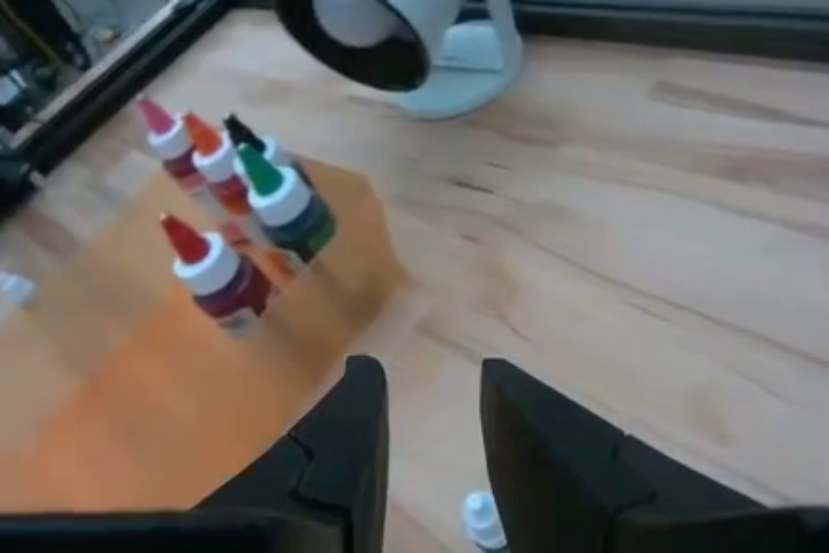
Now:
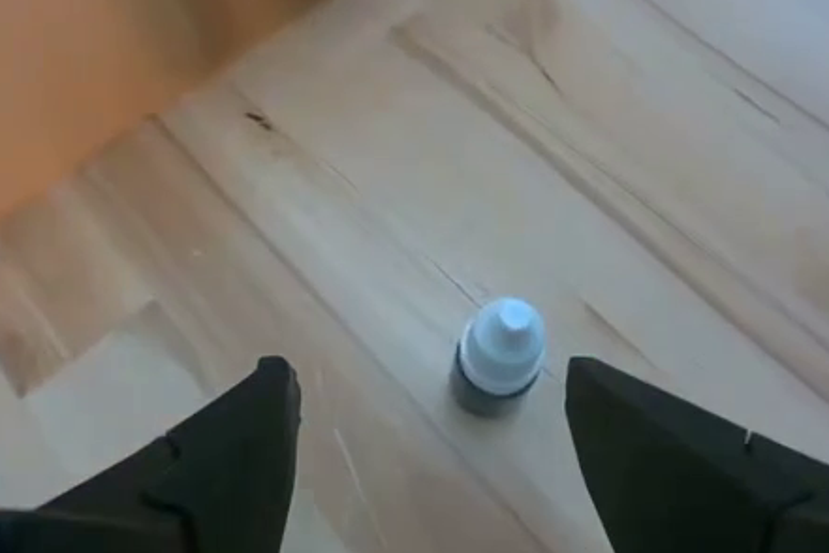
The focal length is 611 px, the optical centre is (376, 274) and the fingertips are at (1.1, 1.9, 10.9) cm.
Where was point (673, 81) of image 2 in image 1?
[597, 313]
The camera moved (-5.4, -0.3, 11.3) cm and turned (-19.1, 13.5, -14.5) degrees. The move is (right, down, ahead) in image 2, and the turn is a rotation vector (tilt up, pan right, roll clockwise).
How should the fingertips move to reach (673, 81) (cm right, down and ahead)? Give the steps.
In image 1: (597, 313)
Lens distortion: small
Corrected for the turn = (597, 313) rotated by (19.1, -13.5, 14.5) degrees = (457, 145)
Parallax in x = 457 − 673 = -216 px
Pixels from centre = 457 − 376 = 81 px
Depth = (focal length × move right − pixels from centre × move ahead) / parallax = (611 × (-5.4) − 81 × 11.3) / (-216) = (-3299.4 − 915.3) / (-216) = -4214.7 / (-216) = 19.5 cm
Right of the camera = (x − centre x) × depth / focal length = (673 − 376) × 19.5 / 611 = 9.5 cm
Down from the camera = (y − centre y) × depth / focal length = (81 − 274) × 19.5 / 611 = -6.2 cm
From the fingertips = (right, down, depth) − fingertips = (9.5, -6.2, 19.5) − (1.1, 1.9, 10.9) = (8.4, -8.1, 8.6) cm
Between the fingers? no
